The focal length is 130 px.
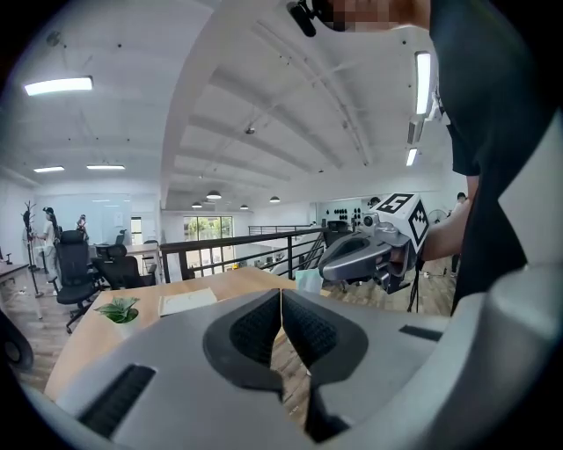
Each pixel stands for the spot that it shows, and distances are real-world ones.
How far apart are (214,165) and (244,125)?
2273mm

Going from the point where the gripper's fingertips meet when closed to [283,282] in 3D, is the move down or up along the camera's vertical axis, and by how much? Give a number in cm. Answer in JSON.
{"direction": "down", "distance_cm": 34.1}

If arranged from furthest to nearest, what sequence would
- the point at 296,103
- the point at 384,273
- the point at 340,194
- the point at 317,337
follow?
the point at 340,194, the point at 296,103, the point at 384,273, the point at 317,337

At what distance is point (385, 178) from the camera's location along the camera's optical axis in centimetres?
441.4

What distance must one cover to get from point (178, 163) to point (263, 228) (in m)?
4.664

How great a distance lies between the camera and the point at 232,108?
231.1cm

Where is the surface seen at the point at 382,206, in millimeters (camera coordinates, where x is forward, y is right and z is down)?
(199, 177, -34)

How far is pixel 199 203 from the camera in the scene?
594.8 cm

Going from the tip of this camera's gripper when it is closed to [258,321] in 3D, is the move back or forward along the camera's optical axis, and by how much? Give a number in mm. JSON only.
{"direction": "back", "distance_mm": 36}

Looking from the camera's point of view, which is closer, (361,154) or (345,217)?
(361,154)

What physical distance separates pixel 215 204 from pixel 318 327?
7.208 metres

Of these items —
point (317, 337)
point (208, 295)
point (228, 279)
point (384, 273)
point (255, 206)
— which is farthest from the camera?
point (255, 206)

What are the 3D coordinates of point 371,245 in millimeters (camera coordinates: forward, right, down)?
(170, 131, 29)

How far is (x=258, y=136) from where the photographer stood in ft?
11.573

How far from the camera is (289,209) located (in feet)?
22.057

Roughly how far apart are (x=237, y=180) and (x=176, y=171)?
268.4 centimetres

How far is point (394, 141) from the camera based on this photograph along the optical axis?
2.916 m

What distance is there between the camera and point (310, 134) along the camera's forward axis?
3414 mm

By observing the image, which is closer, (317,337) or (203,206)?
(317,337)

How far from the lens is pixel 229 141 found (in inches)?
137.82

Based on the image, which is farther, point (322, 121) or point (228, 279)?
point (322, 121)

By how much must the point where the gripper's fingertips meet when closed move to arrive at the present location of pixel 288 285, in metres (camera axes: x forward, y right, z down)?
(0.721, 0.044, 0.340)

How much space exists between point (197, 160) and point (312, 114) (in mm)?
3990

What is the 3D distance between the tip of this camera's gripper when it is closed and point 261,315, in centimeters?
3.9

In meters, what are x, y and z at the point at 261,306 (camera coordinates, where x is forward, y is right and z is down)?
(0.081, -0.013, 0.054)

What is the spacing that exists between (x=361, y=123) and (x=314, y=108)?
1309 millimetres

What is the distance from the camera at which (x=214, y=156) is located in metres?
4.090
